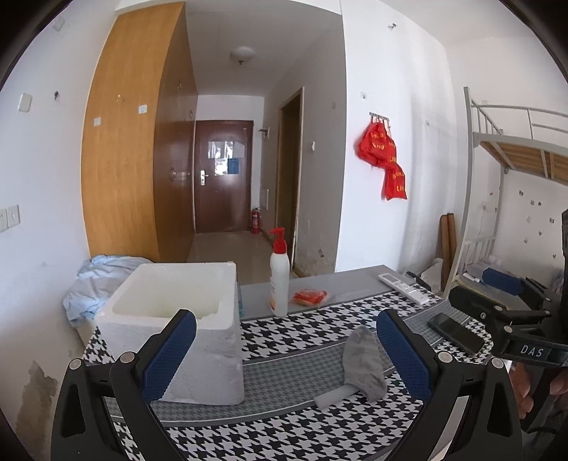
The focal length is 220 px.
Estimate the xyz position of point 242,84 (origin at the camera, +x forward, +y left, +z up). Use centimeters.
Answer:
(273.3, 68.5, 258.1)

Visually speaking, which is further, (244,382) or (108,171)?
(108,171)

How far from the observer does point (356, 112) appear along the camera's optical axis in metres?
1.29

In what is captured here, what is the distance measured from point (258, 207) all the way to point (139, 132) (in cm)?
297.2

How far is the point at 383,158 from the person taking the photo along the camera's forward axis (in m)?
1.35

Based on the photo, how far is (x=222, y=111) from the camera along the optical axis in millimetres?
3189

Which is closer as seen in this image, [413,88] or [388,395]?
[388,395]

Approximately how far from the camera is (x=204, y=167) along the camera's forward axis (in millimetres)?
3419

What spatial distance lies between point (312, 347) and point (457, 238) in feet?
8.20

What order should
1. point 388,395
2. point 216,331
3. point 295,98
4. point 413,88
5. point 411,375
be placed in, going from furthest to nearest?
1. point 295,98
2. point 413,88
3. point 388,395
4. point 216,331
5. point 411,375

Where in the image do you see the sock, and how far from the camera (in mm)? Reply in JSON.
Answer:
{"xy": [362, 365], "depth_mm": 328}

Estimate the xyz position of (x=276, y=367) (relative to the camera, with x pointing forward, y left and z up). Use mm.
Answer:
(339, 16, -209)

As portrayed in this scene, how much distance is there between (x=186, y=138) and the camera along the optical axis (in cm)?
244.4

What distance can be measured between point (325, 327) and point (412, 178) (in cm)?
175.7

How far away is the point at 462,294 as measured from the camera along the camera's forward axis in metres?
0.13

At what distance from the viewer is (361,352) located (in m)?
0.36

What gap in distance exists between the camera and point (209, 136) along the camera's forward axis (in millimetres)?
3272

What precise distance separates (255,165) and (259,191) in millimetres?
478
